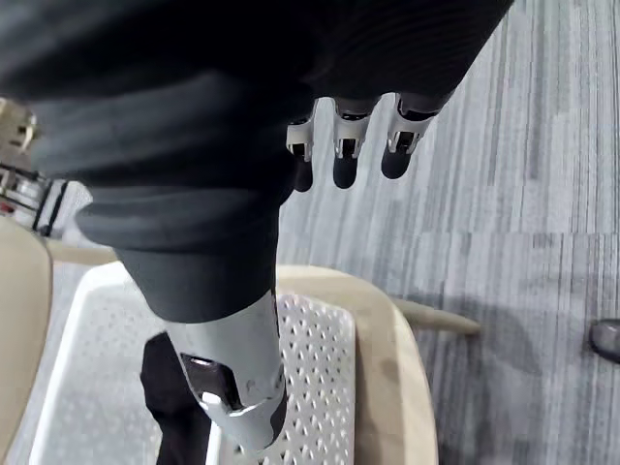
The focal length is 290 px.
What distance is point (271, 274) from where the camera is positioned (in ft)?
0.224

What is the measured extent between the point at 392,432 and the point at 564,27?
855 millimetres

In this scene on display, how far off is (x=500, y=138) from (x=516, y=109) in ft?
0.217

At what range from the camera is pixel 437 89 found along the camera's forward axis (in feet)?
0.284

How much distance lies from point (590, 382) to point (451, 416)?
218mm

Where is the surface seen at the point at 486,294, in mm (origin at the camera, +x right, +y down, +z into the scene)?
(347, 96, 552)

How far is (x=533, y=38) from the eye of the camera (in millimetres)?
627

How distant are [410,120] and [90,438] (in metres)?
0.361

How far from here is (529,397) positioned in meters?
0.475

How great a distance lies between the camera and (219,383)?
0.249ft

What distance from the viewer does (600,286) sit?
1.513ft

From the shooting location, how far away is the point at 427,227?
2.154 ft

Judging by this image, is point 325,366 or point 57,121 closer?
point 57,121

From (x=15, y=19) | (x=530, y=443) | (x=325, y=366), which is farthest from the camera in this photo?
(x=530, y=443)

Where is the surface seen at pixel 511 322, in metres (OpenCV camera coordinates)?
(0.369, 0.140, 0.518)

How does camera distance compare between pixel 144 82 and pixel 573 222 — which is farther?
pixel 573 222

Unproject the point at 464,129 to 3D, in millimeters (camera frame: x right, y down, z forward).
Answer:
(368, -261, 667)

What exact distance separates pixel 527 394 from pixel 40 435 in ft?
2.114

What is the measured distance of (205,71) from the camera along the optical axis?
39mm

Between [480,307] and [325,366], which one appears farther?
[480,307]

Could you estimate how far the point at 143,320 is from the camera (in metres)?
0.298

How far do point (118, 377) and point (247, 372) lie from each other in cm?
28.0

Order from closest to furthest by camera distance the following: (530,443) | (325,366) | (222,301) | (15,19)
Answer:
(15,19) < (222,301) < (325,366) < (530,443)
